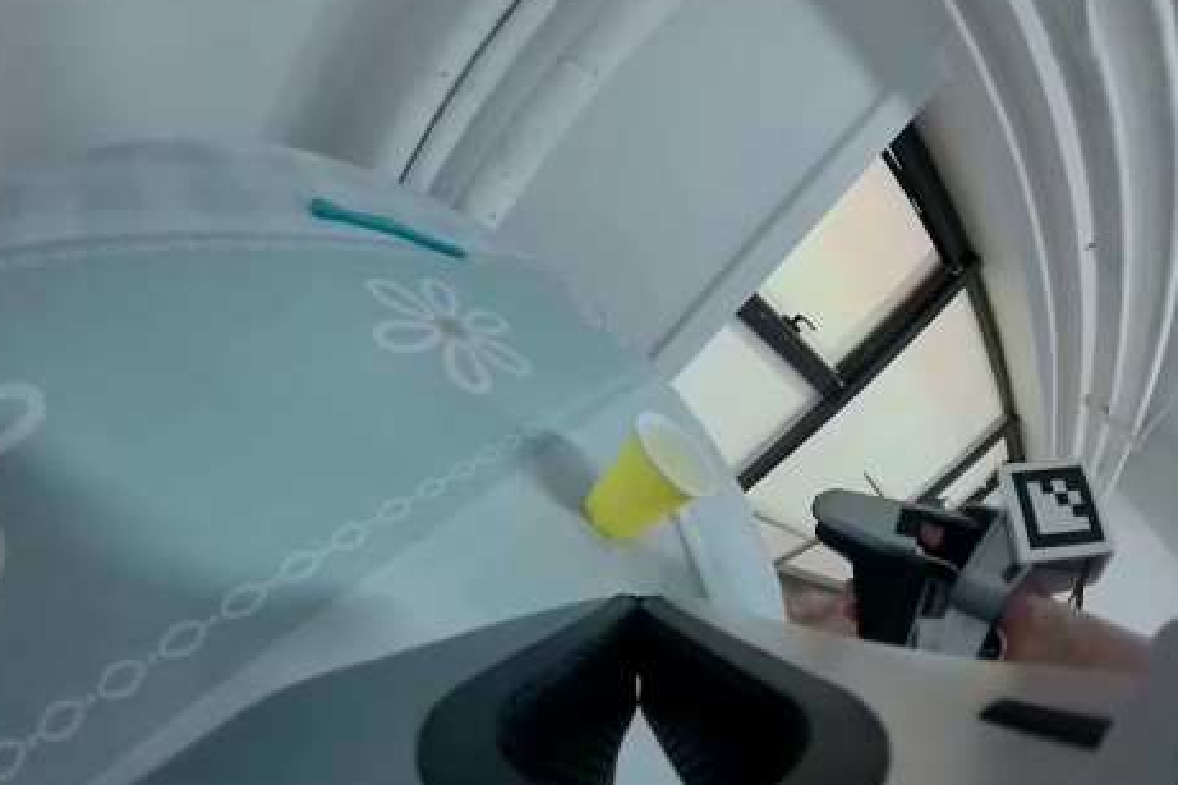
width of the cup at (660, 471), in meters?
0.055
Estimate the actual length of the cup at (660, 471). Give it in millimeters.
91
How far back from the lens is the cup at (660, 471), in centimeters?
23.8
